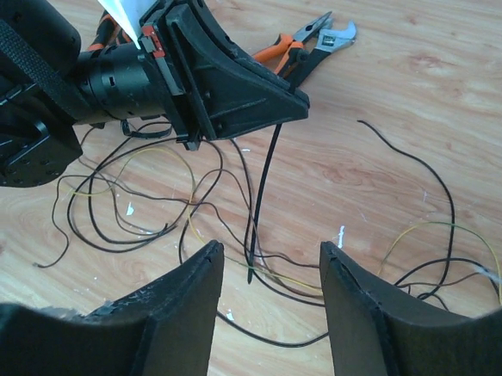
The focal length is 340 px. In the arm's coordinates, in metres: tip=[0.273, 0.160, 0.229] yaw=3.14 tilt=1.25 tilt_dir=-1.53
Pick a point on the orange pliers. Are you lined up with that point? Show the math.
Orange pliers: pixel (288, 42)
Spot straight below the gripper: (293, 298)
Gap right in the image ≈ 0.000 m
Gap up in the image ≈ 0.324 m
Image right, in the arm's axes = (cos(yaw), sin(yaw)) = (cos(3.14), sin(3.14)) = (-1.000, 0.002)
Image up, in the arm's axes = (-sin(yaw), cos(yaw)) = (-0.002, -1.000)
Move = gap right · image right + gap up · image up = 0.000 · (-1.000, 0.002) + 0.324 · (-0.002, -1.000) = (-0.001, -0.324) m
New position = tip + move = (0.273, 0.160) + (-0.001, -0.324) = (0.272, -0.164) m
Length of the move = √((-0.001)² + (-0.324)²) = 0.324 m
Lined up (within 0.02 m)? 0.324 ≥ 0.02, so no
